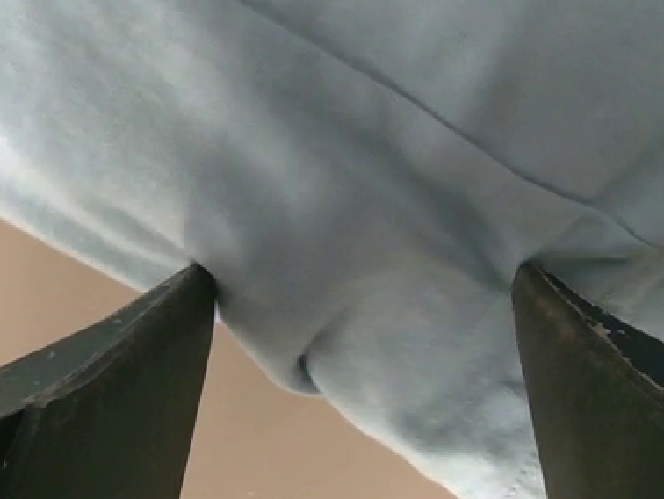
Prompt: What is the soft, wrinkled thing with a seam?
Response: It is a piece of grey-blue cloth, possibly a garment.

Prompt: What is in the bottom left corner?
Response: It is a dark, worn-edged gripper finger.

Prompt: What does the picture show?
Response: Two dark gripper fingers are at a piece of grey-blue fabric that lies over a plain tan surface.

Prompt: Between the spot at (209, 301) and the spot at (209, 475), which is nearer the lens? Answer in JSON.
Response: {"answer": "spot at (209, 301)"}

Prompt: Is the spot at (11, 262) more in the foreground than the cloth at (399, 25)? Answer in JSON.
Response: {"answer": false}

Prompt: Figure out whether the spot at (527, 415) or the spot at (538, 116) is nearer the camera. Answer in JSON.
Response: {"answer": "spot at (538, 116)"}

